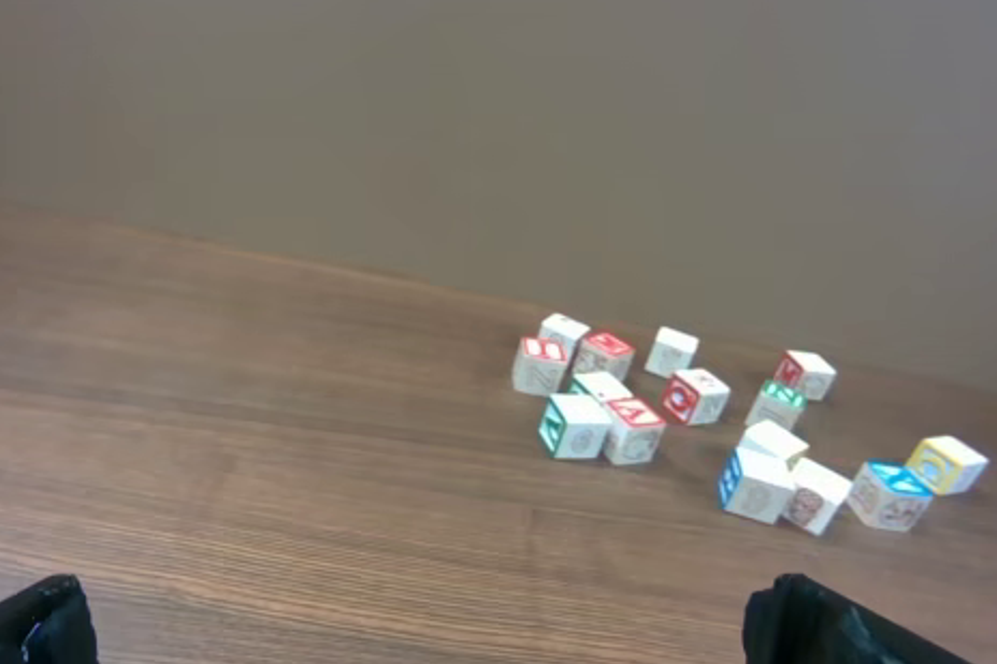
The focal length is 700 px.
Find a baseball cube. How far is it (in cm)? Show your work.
Location: (890, 499)
Edge pixels: (868, 525), (905, 470)
Apparent size = sqrt((905 - 868)^2 + (525 - 470)^2) = 66 px
Real size: about 4.3 cm
Depth = focal length * real size / apparent size = 700 * 4.3 / 66 = 45.6 cm
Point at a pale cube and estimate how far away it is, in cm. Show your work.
Location: (757, 488)
Edge pixels: (742, 514), (770, 458)
Apparent size = sqrt((770 - 742)^2 + (514 - 458)^2) = 63 px
Real size: about 3.7 cm
Depth = focal length * real size / apparent size = 700 * 3.7 / 63 = 41.1 cm
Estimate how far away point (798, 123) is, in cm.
55.5
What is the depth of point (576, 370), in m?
0.528
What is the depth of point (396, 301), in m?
0.585
